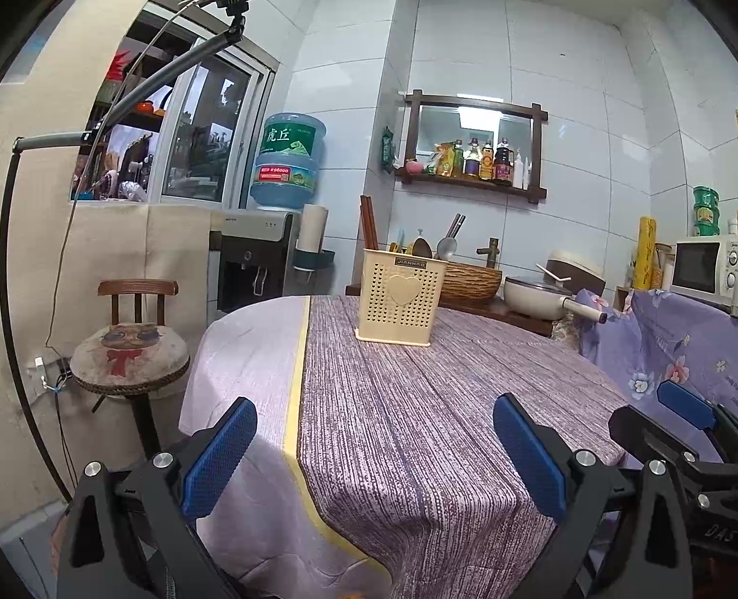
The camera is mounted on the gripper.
<question>Give the depth of point column 528, row 168 relative to the camera.</question>
<answer>about 46.8 inches</answer>
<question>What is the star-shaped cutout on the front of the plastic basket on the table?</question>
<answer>It's a heart shape, not a star.</answer>
<question>How far would I have to move to get from the round desk at column 423, row 414 to the rectangular utensil holder at column 399, row 301 in a straight line?</question>
<answer>about 9.1 inches</answer>
<question>Guess how far point column 230, row 242 is from the lens.</question>
<answer>about 40.2 inches</answer>
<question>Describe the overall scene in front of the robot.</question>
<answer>This is a tiled room with a cloth-covered table in the middle and kitchen items gathered behind it. A stool and a water dispenser stand to the left near a window, while a microwave sits to the right. Dark gripper arms with blue pads reach in from the bottom of the view.</answer>
<question>If I drew a straight line from point column 309, row 300 to point column 497, row 229, how long would it be?</question>
<answer>about 40.7 inches</answer>
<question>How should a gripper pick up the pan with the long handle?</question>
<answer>Grip the handle firmly and keep it level.</answer>
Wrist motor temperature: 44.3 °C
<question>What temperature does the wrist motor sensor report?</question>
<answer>44.3 °C</answer>
